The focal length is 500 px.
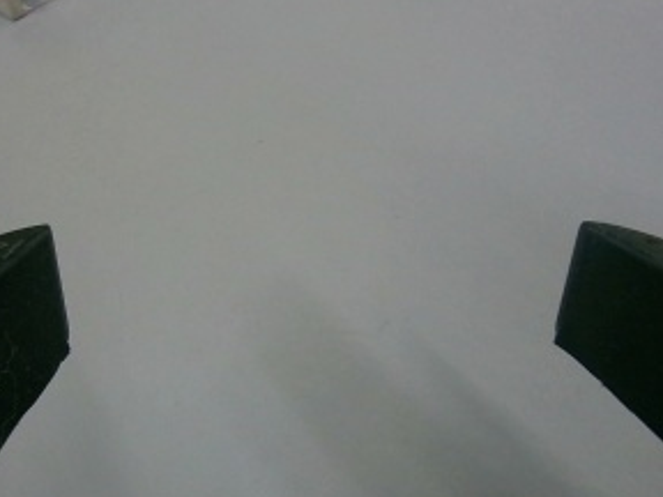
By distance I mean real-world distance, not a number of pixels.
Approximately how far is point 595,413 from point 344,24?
0.686 feet

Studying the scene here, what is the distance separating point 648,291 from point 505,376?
67mm

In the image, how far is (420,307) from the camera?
0.508 ft

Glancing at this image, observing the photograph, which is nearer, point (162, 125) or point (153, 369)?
point (153, 369)

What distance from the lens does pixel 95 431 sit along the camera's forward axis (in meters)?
0.144

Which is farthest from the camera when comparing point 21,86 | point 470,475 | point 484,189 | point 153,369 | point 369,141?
point 21,86

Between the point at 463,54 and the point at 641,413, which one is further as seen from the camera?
the point at 463,54

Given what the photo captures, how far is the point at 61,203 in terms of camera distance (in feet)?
0.685

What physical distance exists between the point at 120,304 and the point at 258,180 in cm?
7.1

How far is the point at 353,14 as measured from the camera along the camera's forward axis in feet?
0.858

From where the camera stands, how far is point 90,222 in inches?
7.85

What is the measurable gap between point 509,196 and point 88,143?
190mm

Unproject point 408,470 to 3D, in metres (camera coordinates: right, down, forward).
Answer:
(0.019, 0.056, 0.127)

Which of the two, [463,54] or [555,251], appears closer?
[555,251]

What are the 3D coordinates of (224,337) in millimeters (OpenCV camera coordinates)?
(-35, 28, 158)

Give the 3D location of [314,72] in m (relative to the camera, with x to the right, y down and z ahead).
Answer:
(-0.009, -0.083, 0.236)

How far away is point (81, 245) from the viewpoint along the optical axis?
0.631 feet

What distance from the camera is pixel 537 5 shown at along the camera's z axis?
239 millimetres

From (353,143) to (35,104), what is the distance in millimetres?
187

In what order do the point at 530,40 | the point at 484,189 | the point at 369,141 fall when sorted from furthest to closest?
the point at 530,40 > the point at 369,141 > the point at 484,189

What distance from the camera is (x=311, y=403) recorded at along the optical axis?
14.1 centimetres

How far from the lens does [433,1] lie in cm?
25.7

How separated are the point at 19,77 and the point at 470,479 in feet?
1.043
